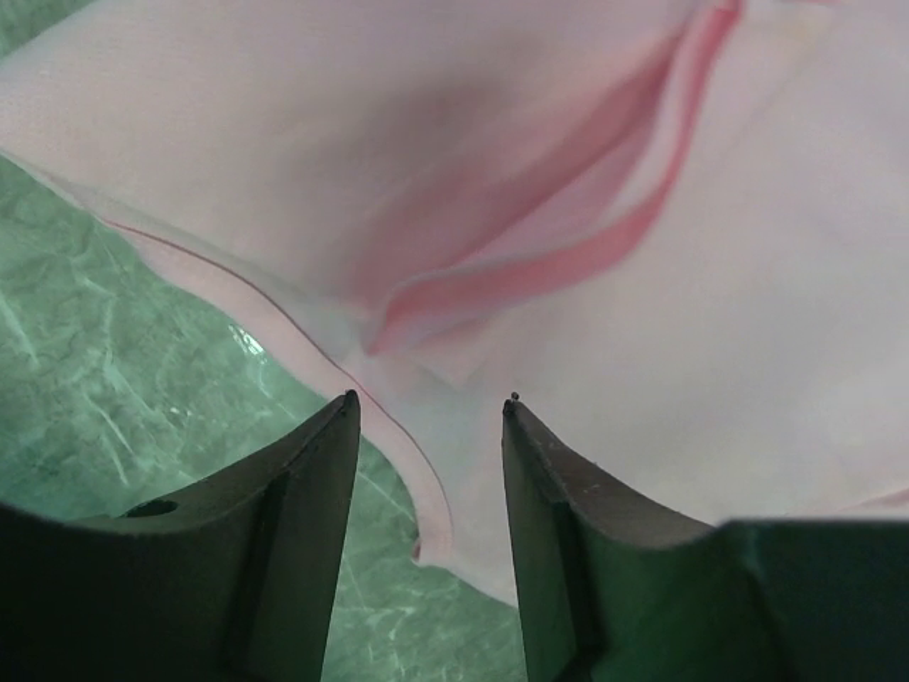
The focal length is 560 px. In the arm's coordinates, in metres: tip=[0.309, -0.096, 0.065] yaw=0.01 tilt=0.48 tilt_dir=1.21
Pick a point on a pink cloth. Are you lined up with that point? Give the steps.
Pink cloth: pixel (619, 212)
Where the gripper would land: (408, 331)
Error right in the picture ≈ 0.072 m
Error up in the picture ≈ 0.040 m
Picture right, in the arm's axes = (cos(yaw), sin(yaw)) = (cos(0.01), sin(0.01)) = (1.000, 0.010)
Picture up, in the arm's axes = (-sin(yaw), cos(yaw)) = (-0.010, 1.000)
Move = error right × picture right + error up × picture up = 0.072 × (1.000, 0.010) + 0.040 × (-0.010, 1.000) = (0.072, 0.041) m
Target = tip + move = (0.309, -0.096) + (0.072, 0.041) = (0.381, -0.055) m
Distance to move = √(0.072² + 0.041²) = 0.083 m
Lined up (within 0.02 m)? 0.083 ≥ 0.02, so no
